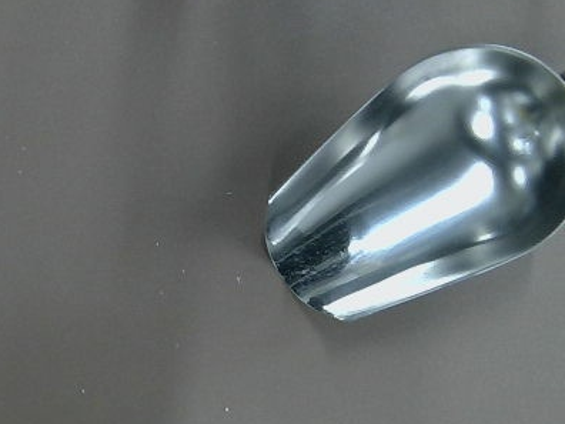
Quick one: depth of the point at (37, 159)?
31.9 cm
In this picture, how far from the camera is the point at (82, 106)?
32.4 cm
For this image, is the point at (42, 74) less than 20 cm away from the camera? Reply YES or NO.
NO
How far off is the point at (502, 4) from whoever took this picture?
34.8 cm
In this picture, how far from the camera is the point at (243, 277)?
32.0 cm
